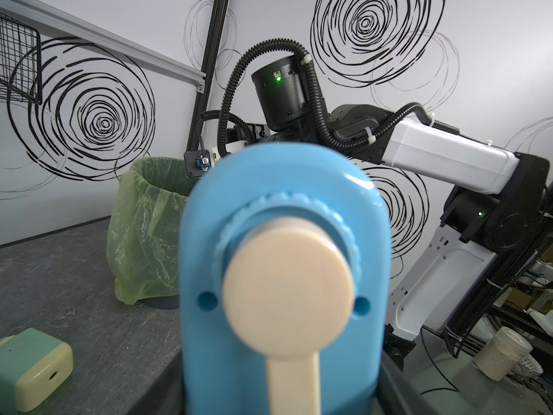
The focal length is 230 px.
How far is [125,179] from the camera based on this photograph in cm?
37.4

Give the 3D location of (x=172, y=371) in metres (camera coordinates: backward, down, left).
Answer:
(-0.071, 0.047, 0.032)

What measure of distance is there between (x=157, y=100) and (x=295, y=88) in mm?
604

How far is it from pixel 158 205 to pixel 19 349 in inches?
8.56

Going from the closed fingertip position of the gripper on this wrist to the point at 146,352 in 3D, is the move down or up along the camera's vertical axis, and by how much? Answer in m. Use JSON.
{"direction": "down", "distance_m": 0.178}

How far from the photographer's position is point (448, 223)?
15.07 inches

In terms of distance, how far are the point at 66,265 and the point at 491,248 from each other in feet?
2.522

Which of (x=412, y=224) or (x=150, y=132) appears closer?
(x=412, y=224)

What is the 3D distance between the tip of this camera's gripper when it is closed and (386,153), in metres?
0.266

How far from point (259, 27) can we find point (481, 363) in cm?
111.1

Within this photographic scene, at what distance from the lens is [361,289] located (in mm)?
60

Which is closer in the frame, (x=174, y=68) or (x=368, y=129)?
(x=368, y=129)

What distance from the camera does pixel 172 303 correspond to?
0.469 metres

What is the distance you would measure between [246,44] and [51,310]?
31.46 inches

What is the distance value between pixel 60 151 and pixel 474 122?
99.0 cm

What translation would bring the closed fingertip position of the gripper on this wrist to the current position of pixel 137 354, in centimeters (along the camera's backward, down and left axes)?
(-28.9, 17.8, 23.1)

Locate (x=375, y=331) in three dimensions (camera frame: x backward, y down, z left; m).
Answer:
(-0.062, 0.031, -0.027)

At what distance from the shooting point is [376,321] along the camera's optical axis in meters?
0.062

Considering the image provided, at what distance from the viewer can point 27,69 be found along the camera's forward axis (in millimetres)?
434

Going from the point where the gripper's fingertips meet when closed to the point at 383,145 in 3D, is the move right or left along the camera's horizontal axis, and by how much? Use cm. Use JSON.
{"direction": "right", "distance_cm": 13.1}

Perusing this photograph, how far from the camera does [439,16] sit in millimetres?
563

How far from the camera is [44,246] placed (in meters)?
0.506

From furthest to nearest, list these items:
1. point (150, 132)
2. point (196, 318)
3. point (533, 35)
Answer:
point (150, 132), point (533, 35), point (196, 318)

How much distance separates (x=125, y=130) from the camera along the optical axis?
0.650 metres

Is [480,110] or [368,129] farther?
[480,110]

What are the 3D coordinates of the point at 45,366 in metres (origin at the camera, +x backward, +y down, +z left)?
(-0.269, 0.173, 0.269)

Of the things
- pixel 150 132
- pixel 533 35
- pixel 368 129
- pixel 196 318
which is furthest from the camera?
pixel 150 132
